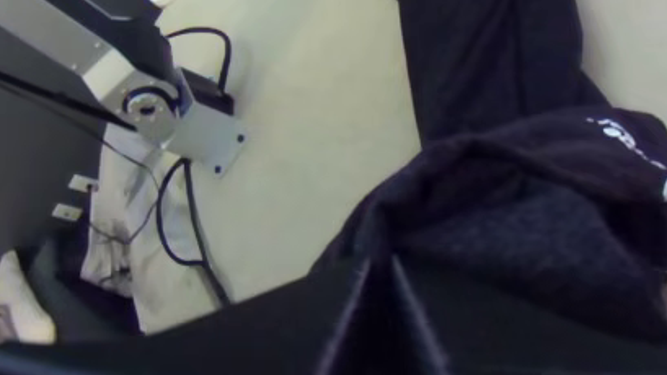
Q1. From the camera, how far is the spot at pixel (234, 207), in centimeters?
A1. The camera is 50.4 centimeters from the spot at pixel (234, 207).

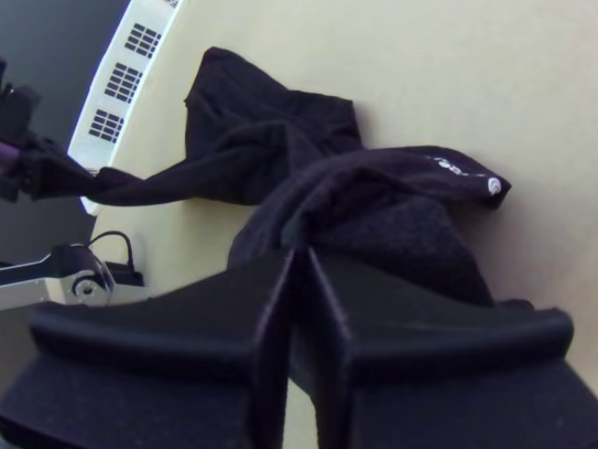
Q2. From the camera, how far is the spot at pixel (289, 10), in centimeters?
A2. The camera is 42.0 centimeters from the spot at pixel (289, 10).

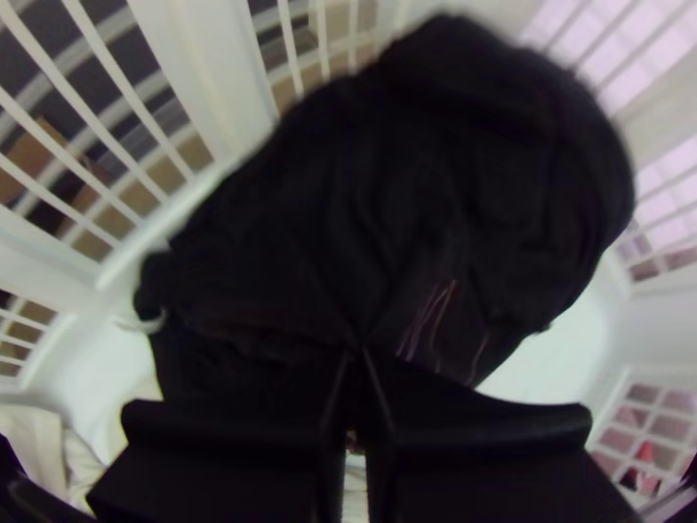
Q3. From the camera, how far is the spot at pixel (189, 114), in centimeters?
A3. The camera is 14.8 centimeters from the spot at pixel (189, 114).

